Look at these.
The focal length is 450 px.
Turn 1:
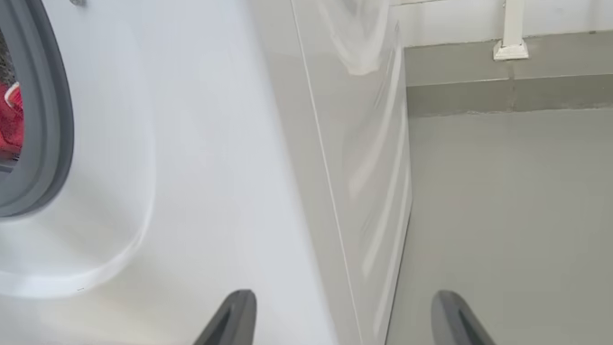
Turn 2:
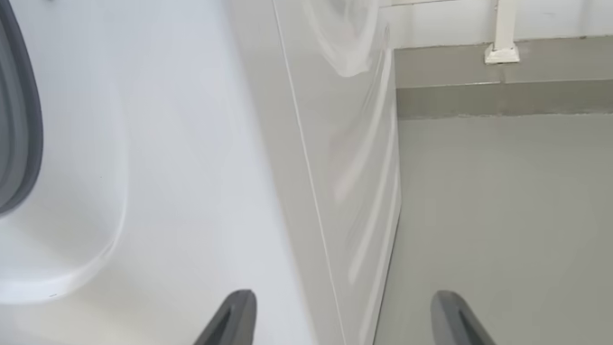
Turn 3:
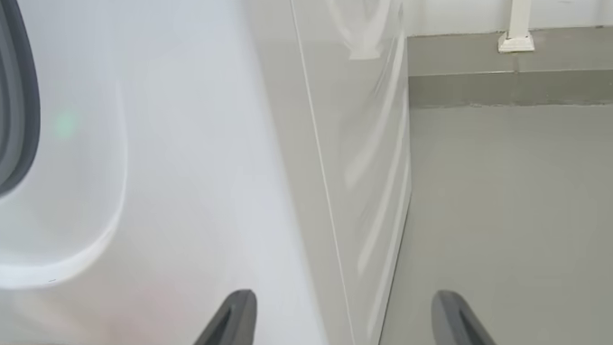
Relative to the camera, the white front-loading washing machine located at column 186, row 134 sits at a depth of 217 mm.
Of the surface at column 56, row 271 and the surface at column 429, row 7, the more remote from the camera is the surface at column 429, row 7.
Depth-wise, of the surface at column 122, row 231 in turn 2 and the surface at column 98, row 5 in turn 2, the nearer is the surface at column 98, row 5 in turn 2.
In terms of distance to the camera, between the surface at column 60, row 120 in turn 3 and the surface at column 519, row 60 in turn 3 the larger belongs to the surface at column 519, row 60 in turn 3.
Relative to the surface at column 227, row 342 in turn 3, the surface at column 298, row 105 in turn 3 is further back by 146 mm.
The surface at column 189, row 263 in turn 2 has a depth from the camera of 280 mm.
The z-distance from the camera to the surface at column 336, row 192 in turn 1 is 305 mm.
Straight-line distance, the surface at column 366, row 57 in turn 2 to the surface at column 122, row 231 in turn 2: 254 mm.
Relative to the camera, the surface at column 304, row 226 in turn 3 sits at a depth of 240 mm.
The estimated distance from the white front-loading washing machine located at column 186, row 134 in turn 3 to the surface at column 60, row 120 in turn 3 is 96 mm.
